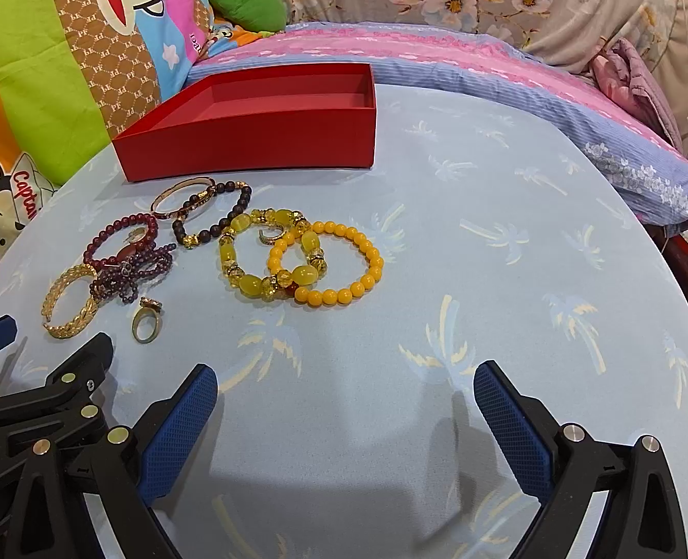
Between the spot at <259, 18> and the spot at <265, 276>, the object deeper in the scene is the spot at <259, 18>.
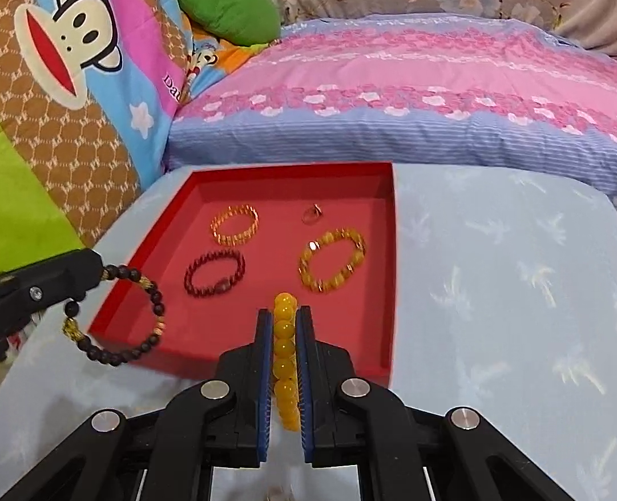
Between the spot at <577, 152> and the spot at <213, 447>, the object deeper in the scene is the spot at <577, 152>.
